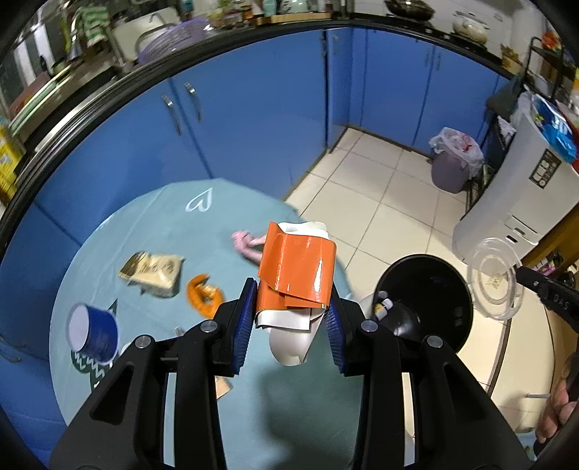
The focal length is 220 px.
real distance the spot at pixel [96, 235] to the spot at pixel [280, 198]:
81.7 cm
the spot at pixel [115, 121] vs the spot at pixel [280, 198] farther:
the spot at pixel [280, 198]
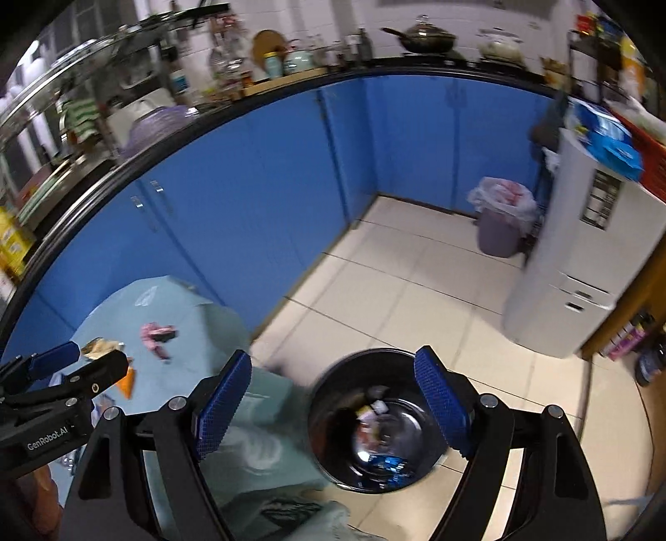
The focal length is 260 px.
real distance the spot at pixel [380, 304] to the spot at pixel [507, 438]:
95.6 cm
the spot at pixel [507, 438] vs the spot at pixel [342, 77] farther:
the spot at pixel [342, 77]
